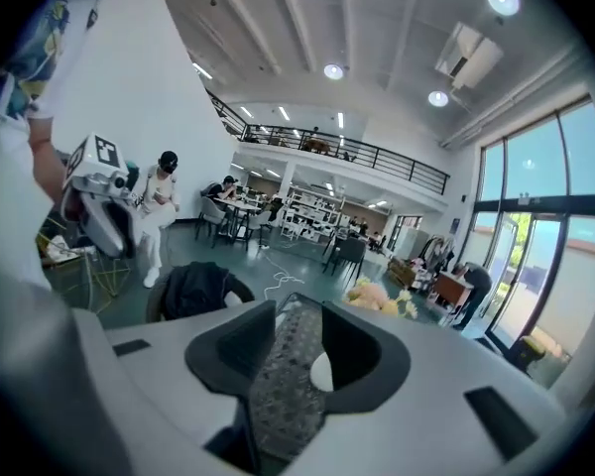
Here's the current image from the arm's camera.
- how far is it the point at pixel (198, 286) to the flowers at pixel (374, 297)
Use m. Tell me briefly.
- approx 0.71 m
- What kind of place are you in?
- It's a large open indoor workspace with a railed upper level and tall windows.
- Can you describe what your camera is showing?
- A wide fisheye view looks past a pair of dark gripper jaws into a bright, high-ceilinged workspace where people sit at tables and someone at the left has a hand on a white device.
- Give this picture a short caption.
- Gripper's view of a busy open workspace
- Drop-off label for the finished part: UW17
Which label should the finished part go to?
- The finished part should go to UW17.
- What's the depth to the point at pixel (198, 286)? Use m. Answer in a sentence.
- It's roughly 0.61 m from the lens.
